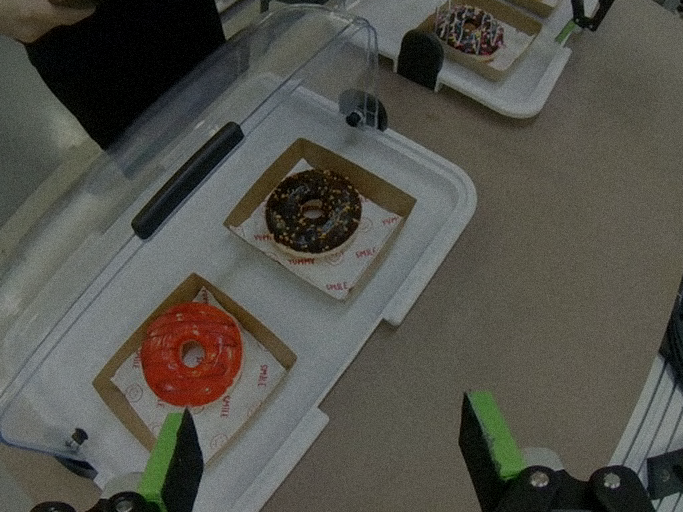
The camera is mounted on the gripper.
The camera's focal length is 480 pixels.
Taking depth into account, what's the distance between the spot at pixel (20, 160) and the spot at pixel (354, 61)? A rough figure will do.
1790 millimetres.
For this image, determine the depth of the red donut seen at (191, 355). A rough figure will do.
416 millimetres.
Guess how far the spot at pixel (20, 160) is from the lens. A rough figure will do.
1634 millimetres.
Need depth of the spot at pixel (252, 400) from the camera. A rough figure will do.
410 millimetres.
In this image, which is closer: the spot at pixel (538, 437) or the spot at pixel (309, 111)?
The spot at pixel (538, 437).
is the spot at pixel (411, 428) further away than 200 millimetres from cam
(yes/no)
Yes.
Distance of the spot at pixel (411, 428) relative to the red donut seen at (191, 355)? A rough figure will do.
207 millimetres.
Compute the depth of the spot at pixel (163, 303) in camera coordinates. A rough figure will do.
418 millimetres.
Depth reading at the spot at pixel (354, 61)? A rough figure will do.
429 millimetres.
